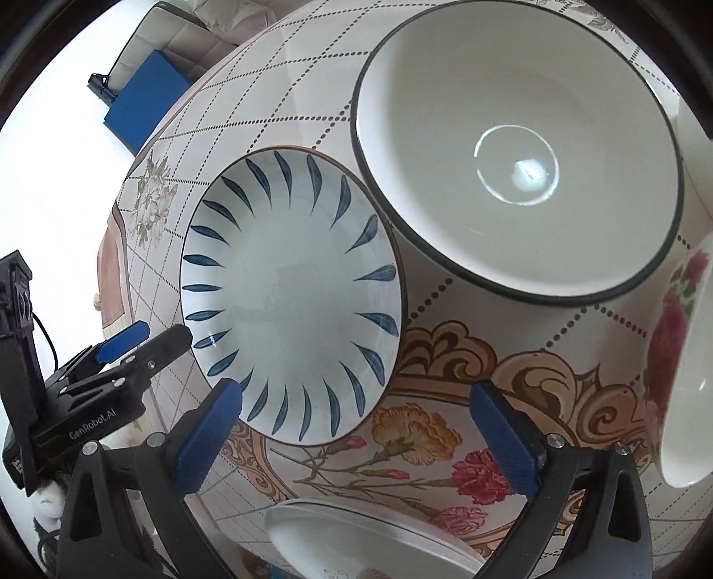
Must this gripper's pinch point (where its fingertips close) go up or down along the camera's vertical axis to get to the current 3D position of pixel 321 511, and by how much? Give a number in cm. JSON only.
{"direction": "down", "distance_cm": 9.2}

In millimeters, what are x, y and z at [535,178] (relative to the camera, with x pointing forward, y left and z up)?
(100, -86, 59)

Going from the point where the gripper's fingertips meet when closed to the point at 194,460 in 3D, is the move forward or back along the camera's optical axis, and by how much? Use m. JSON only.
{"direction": "back", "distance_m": 0.067}

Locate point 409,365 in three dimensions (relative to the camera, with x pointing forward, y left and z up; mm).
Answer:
(142, -29, -34)

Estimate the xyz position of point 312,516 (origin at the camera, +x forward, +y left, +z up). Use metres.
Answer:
(0.132, 0.026, -0.134)

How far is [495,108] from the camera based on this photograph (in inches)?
4.01

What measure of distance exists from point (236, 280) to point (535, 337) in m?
0.196

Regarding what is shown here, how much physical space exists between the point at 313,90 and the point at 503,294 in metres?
0.180

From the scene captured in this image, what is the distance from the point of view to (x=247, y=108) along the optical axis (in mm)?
177

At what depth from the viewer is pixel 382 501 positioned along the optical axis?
0.530 ft

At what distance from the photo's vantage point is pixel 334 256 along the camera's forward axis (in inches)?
6.07

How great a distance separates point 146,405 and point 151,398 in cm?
6.0

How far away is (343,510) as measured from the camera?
0.130 metres

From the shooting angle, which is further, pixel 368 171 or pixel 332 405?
pixel 332 405

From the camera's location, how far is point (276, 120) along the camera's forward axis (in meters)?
0.164

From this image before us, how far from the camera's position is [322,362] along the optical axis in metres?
0.164

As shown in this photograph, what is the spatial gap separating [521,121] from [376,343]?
0.141 metres

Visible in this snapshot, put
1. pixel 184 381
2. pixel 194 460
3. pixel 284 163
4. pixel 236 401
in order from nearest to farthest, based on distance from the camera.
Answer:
1. pixel 194 460
2. pixel 236 401
3. pixel 284 163
4. pixel 184 381

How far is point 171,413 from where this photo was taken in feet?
1.022

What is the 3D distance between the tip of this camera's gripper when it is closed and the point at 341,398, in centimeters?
2.8

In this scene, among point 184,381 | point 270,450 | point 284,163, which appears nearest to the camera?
point 284,163

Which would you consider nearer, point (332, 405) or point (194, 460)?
point (194, 460)

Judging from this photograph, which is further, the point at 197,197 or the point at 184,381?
the point at 184,381

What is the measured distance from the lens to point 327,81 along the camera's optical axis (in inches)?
5.59

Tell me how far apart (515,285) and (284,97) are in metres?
0.202

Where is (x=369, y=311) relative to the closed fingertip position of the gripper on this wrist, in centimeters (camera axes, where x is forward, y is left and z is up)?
(1.7, -0.7, 3.1)

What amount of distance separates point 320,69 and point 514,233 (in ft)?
0.559
